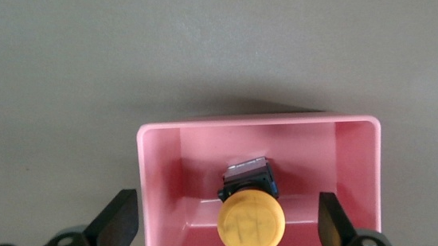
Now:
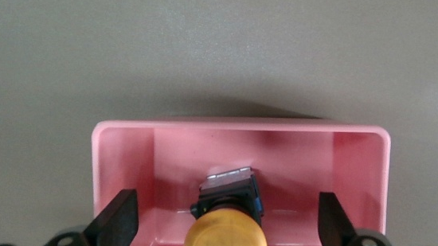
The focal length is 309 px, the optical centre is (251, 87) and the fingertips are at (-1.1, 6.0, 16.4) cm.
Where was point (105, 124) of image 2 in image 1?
[146, 126]
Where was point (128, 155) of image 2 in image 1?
[163, 151]
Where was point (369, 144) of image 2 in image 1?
[363, 131]
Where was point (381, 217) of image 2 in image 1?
[376, 195]
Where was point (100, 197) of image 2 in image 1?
[146, 186]
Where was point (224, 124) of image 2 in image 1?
[239, 121]
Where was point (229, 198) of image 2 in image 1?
[250, 182]
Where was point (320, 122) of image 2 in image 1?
[322, 114]
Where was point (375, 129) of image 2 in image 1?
[368, 118]
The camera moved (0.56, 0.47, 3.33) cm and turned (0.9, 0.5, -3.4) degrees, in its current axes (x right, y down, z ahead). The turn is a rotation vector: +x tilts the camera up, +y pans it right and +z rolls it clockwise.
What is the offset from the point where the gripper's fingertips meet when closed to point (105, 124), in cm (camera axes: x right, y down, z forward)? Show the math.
Match in image 1: (146, 126)
Lens distortion: small
Corrected for the turn = (146, 126) rotated by (-0.9, -0.5, 3.4) degrees = (140, 125)
Parallax in x = 140 − 105 = 35 px
Pixels from centre = 140 − 251 = -111 px
Depth = (focal length × move right − pixels from centre × move ahead) / parallax = (309 × 0.56 − (-111) × 3.33) / 35 = (173.04 − (-369.63)) / 35 = 542.67 / 35 = 15.5 cm
Right of the camera = (x − centre x) × depth / focal length = (105 − 251) × 15.5 / 309 = -7.3 cm
Down from the camera = (y − centre y) × depth / focal length = (124 − 87) × 15.5 / 309 = 1.9 cm
Offset = (right, down, depth) − fingertips = (-7.3, 1.9, 15.5) − (-1.1, 6.0, 16.4) = (-6.2, -4.1, -0.9) cm
Would closing now pinch that exact spot? no
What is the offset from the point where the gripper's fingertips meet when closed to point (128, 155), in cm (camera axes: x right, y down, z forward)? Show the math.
Match in image 1: (163, 151)
Lens distortion: small
Corrected for the turn = (163, 151) rotated by (-0.9, -0.5, 3.4) degrees = (156, 151)
Parallax in x = 156 − 128 = 28 px
Pixels from centre = 156 − 251 = -95 px
Depth = (focal length × move right − pixels from centre × move ahead) / parallax = (309 × 0.56 − (-95) × 3.33) / 28 = (173.04 − (-316.35)) / 28 = 489.39 / 28 = 17.5 cm
Right of the camera = (x − centre x) × depth / focal length = (128 − 251) × 17.5 / 309 = -7.0 cm
Down from the camera = (y − centre y) × depth / focal length = (155 − 87) × 17.5 / 309 = 3.9 cm
Offset = (right, down, depth) − fingertips = (-7.0, 3.9, 17.5) − (-1.1, 6.0, 16.4) = (-5.9, -2.1, 1.1) cm
Would closing now pinch that exact spot? no
